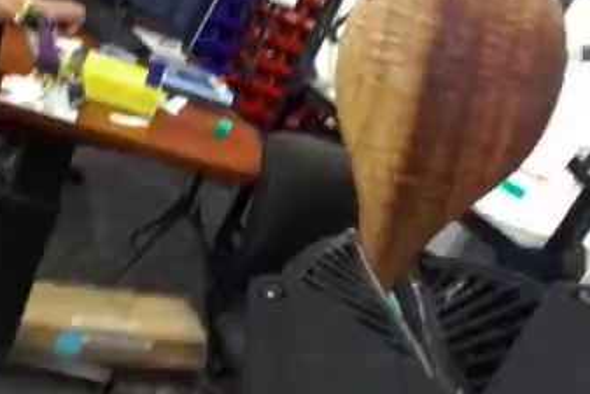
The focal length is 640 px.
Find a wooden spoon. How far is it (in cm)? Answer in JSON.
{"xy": [445, 98], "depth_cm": 16.7}
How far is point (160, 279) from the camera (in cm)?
236.8
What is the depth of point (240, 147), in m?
1.60
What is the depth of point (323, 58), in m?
2.46
